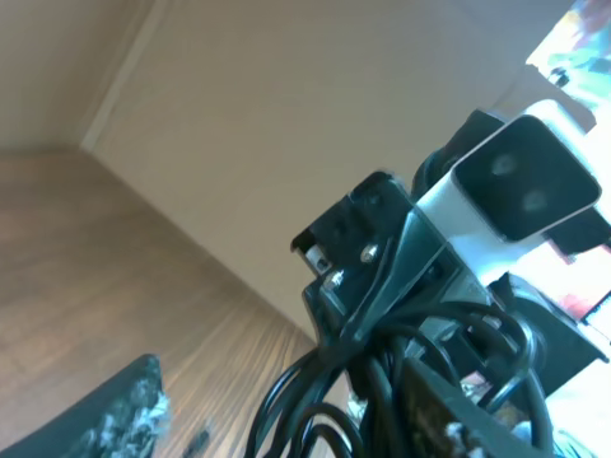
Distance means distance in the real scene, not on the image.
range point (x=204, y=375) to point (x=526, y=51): 75.1 centimetres
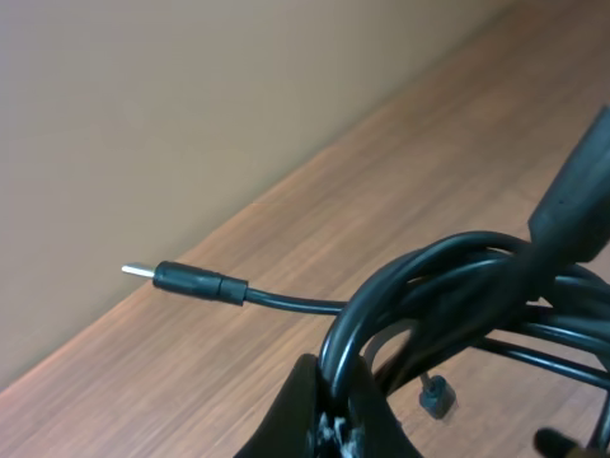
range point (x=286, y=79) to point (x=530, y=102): 35.4 centimetres
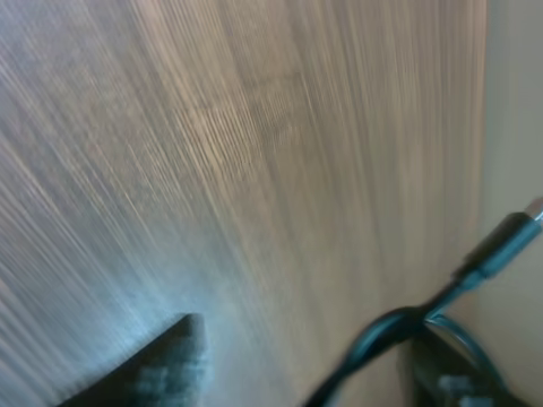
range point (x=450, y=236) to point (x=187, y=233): 41.1 centimetres
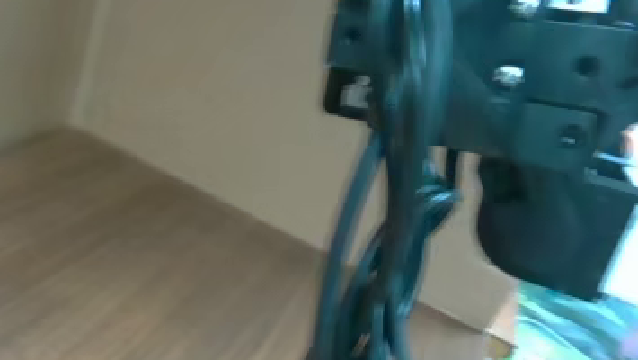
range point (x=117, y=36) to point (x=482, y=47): 88.4 centimetres
